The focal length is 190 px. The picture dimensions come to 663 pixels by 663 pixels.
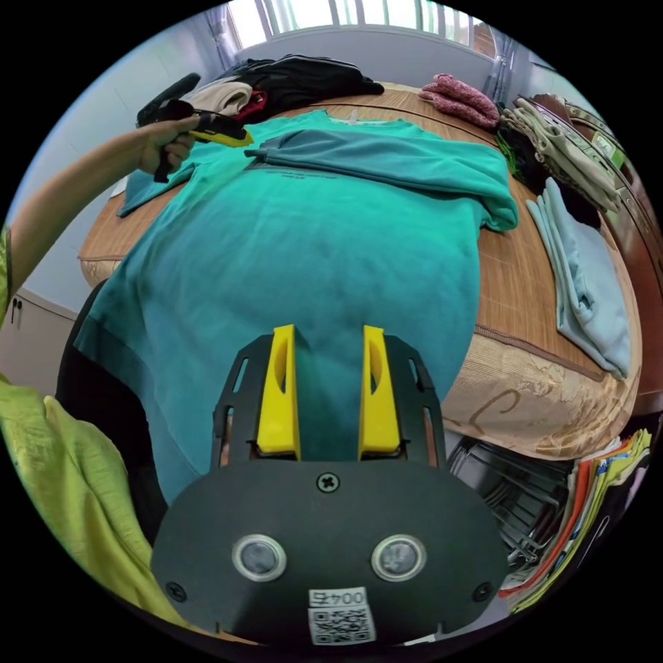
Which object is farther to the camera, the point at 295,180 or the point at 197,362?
the point at 295,180

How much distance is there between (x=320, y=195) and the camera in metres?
0.292

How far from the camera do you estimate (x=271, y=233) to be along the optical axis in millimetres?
275

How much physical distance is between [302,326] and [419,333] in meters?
0.141

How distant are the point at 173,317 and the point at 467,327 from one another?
44.4cm

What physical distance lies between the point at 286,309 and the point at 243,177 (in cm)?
39.8

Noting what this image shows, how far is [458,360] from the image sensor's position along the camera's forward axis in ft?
0.659

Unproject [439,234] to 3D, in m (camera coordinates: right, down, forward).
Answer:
(0.169, -0.155, 0.245)

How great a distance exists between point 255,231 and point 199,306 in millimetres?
155

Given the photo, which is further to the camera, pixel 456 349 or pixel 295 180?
pixel 295 180

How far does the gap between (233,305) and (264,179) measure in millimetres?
313

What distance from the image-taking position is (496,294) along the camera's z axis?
0.228 meters

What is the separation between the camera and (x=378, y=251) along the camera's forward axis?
0.247 meters

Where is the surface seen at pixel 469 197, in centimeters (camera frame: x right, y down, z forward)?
(24.9, -24.7, 23.5)

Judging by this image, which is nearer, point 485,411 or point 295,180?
point 485,411

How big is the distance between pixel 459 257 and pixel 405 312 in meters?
0.124

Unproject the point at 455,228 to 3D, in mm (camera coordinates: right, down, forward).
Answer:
(196, -167, 236)

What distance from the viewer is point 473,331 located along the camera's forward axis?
202 millimetres

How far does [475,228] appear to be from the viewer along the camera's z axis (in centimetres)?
22.3

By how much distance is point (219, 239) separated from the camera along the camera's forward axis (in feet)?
0.938

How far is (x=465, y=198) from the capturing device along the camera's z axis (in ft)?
0.780
